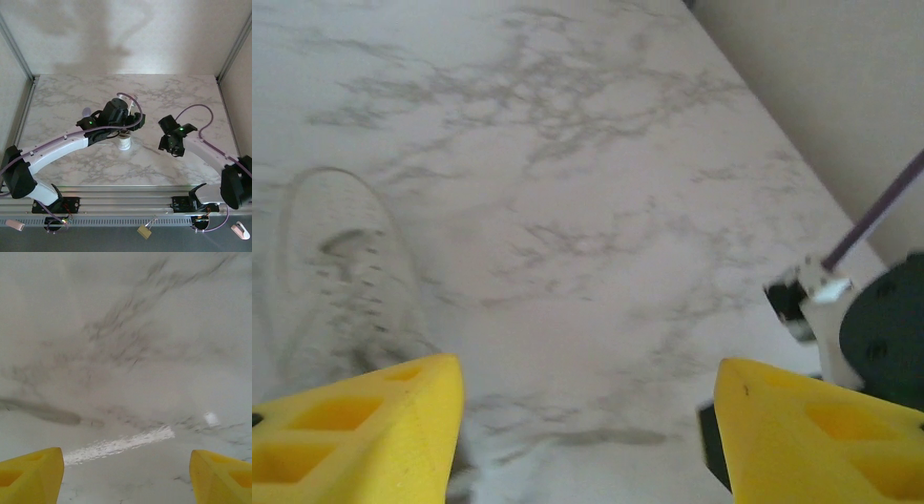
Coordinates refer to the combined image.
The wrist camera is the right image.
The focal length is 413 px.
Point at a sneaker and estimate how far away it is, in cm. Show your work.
Position in the image: (341, 273)
Endpoints: (276, 288), (407, 252)
Span in the image = sqrt((407 - 276)^2 + (288 - 252)^2) = 136 px
True span ≈ 8.6 cm
Depth = focal length * true span / span in the image = 413 * 8.6 / 136 = 26.1 cm
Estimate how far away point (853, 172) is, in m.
0.56
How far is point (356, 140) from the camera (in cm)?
36.8
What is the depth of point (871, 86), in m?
0.52
